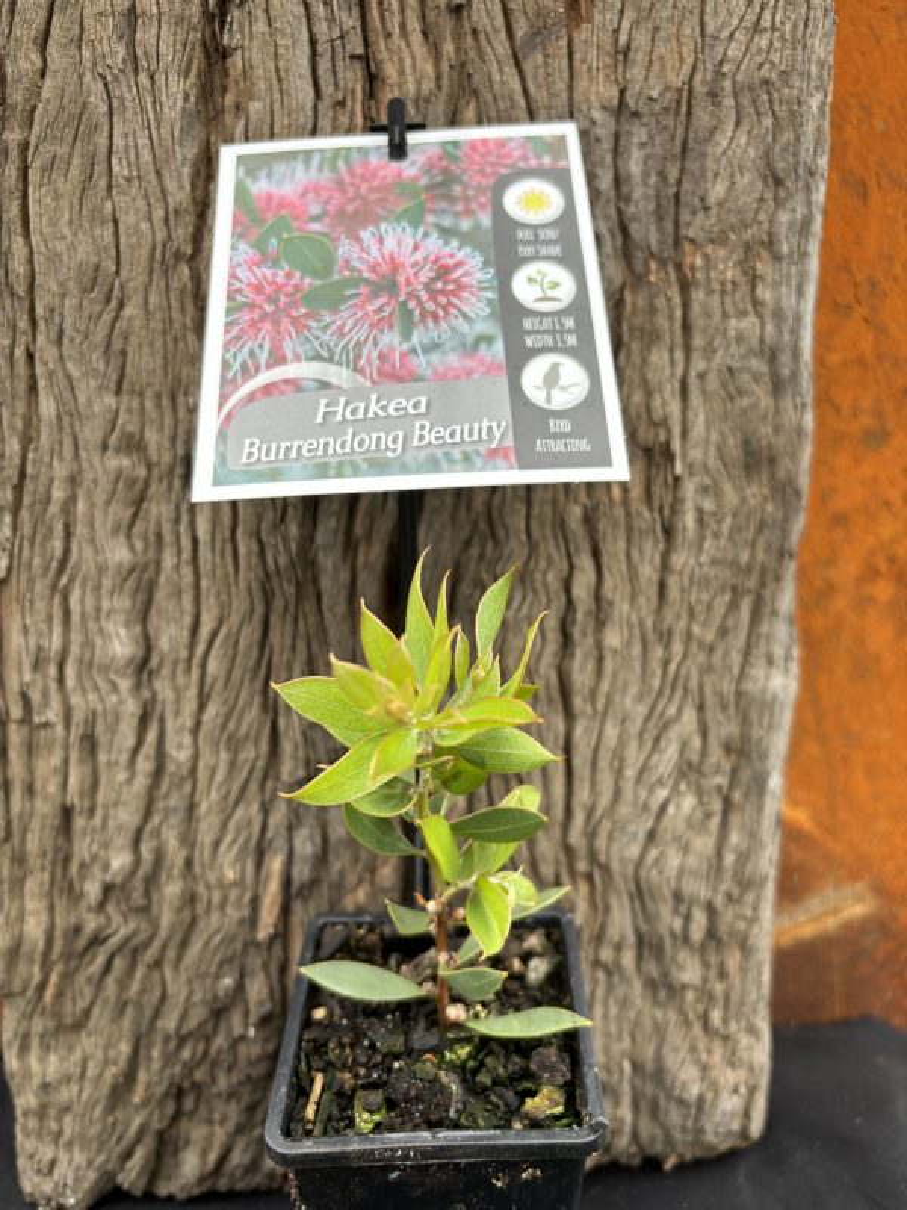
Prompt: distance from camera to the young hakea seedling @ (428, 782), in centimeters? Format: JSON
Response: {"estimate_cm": 35.9}

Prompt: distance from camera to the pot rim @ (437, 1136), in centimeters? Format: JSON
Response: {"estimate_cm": 35.6}

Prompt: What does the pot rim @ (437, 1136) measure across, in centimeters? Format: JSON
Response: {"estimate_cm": 7.0}

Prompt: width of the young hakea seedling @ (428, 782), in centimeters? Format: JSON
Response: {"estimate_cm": 5.8}

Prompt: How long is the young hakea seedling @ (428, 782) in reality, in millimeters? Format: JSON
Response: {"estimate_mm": 101}

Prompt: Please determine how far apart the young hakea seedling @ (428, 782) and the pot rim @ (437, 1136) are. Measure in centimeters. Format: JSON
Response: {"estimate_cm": 7.6}

